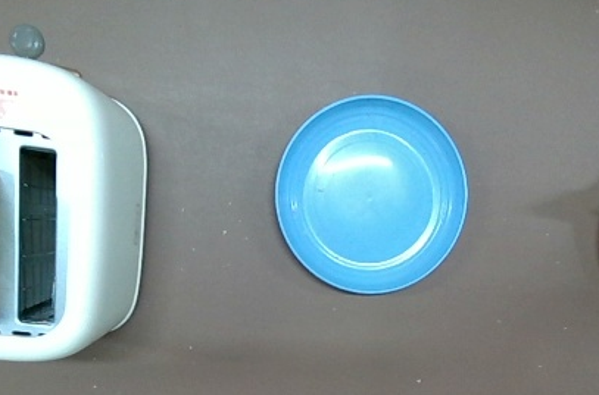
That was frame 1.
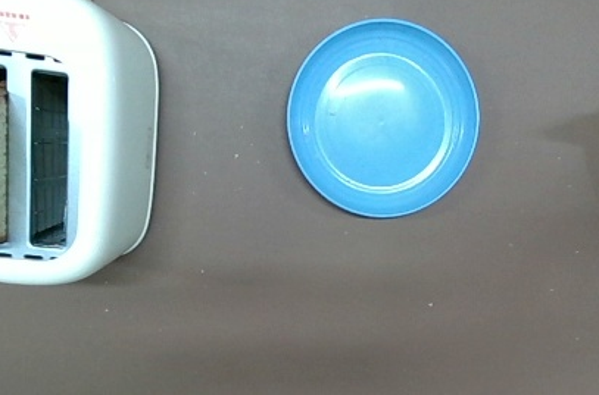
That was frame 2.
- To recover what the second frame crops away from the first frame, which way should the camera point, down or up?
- Up
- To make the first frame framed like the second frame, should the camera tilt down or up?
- Down
